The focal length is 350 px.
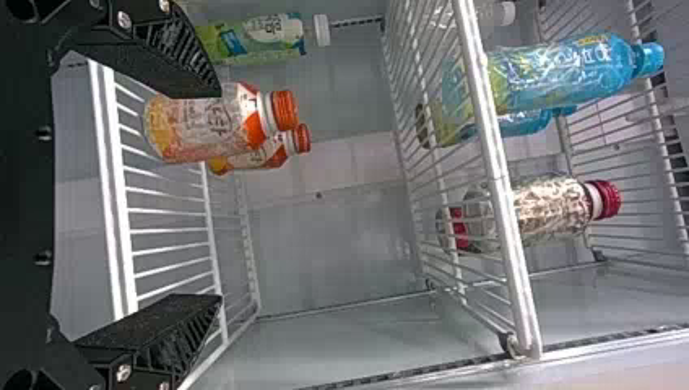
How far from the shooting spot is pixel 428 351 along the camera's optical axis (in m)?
0.33

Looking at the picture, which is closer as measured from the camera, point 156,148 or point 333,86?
point 156,148

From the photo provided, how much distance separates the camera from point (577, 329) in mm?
322

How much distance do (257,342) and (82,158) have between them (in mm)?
471

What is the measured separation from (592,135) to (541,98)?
13.85 inches

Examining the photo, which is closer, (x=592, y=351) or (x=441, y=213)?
(x=592, y=351)

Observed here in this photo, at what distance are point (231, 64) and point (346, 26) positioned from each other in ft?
0.76

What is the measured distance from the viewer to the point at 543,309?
395mm

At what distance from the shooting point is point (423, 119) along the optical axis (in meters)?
0.46

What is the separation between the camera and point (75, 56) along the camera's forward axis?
0.58 meters

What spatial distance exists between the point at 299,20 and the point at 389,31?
0.583 feet

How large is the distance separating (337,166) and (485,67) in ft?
1.17

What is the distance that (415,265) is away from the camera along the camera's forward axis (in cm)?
58.7

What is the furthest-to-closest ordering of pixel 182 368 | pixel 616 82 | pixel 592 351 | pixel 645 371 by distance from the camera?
pixel 616 82 > pixel 592 351 > pixel 645 371 > pixel 182 368

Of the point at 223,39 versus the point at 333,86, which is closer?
the point at 223,39

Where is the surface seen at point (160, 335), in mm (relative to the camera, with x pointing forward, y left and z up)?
(121, 65, -49)

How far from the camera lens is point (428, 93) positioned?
1.437ft

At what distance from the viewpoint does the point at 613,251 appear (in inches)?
22.29

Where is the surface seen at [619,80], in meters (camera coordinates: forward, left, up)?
(0.324, -0.250, 0.105)

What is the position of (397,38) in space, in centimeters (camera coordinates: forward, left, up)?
(52.7, -7.1, 23.3)

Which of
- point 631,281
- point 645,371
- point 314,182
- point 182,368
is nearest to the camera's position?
point 182,368

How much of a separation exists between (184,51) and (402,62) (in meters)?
0.43

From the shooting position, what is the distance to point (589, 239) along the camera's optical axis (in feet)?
1.91
